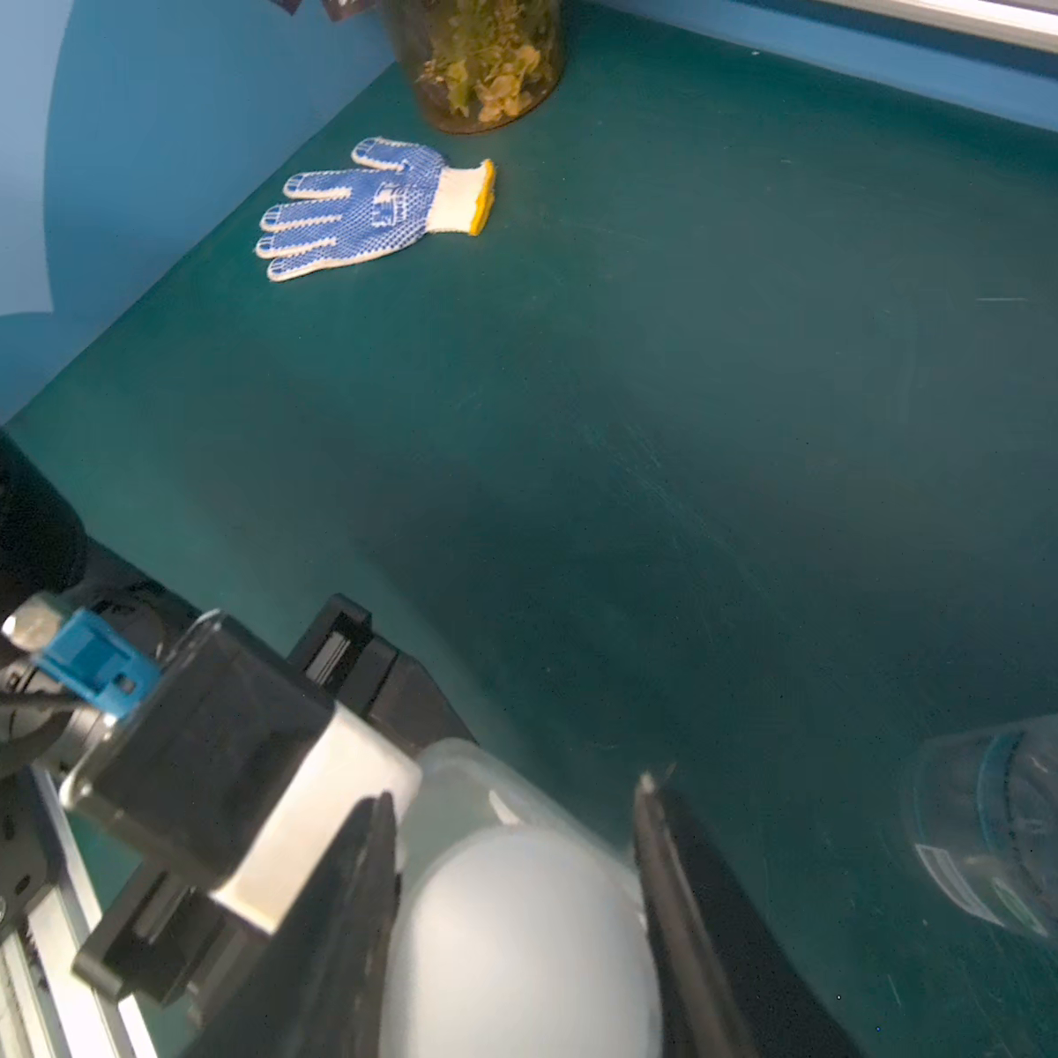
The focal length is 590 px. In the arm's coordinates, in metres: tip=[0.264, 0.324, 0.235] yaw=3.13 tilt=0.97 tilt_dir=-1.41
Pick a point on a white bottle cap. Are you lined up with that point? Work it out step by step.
White bottle cap: pixel (520, 935)
Where the gripper would land, going straight down: (608, 837)
Error right in the image ≈ 0.006 m (as if seen from straight overhead; perspective puts the point's pixel left of the landing spot)
Error up in the image ≈ -0.010 m
Image right, in the arm's axes = (cos(yaw), sin(yaw)) = (cos(3.13), sin(3.13)) = (-1.000, 0.012)
Image up, in the arm's axes = (-sin(yaw), cos(yaw)) = (-0.012, -1.000)
Move = error right × image right + error up × image up = 0.006 × (-1.000, 0.012) + (-0.010) × (-0.012, -1.000) = (-0.006, 0.010) m
New position = tip + move = (0.264, 0.324) + (-0.006, 0.010) = (0.258, 0.334) m
Distance to move = √((-0.006)² + 0.010²) = 0.012 m
Lined up (within 0.02 m)? 0.012 < 0.02, so yes
